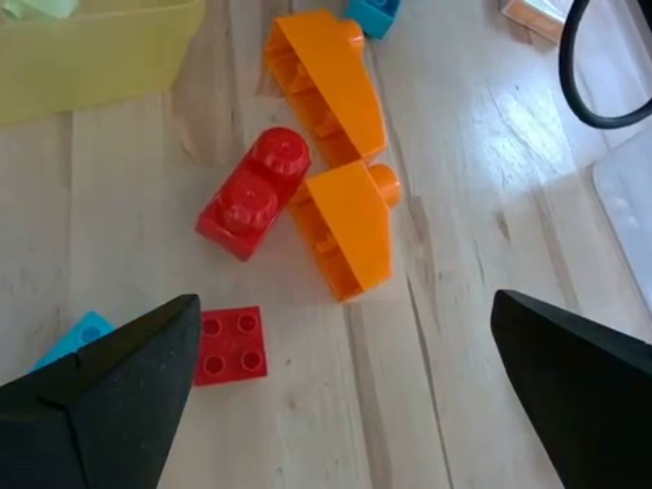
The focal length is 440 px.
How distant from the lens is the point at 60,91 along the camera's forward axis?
20.0 cm

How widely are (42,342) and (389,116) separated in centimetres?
23.5

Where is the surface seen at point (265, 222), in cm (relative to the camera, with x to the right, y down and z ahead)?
(-2.8, -1.1, 20.7)

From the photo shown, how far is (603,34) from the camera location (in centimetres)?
43.0

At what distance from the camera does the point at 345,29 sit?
10.58 inches

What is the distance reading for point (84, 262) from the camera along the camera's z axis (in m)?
0.200

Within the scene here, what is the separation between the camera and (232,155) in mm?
245

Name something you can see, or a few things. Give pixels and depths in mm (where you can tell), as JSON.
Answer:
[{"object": "flat red brick", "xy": [228, 344], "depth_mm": 193}, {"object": "blue brick", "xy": [84, 334]}]

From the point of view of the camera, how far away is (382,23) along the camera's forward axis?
0.982 feet

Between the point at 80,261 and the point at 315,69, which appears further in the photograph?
the point at 315,69

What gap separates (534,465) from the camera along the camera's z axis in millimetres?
253

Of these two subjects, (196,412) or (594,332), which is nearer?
(594,332)

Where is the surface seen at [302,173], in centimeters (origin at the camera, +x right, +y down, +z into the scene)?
(-1.2, -3.6, 22.2)

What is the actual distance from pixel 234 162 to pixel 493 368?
0.192 meters

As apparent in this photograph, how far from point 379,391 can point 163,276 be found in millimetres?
125

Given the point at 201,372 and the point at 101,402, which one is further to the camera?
the point at 201,372

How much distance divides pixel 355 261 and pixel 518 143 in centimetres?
19.6

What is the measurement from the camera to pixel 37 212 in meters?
0.200
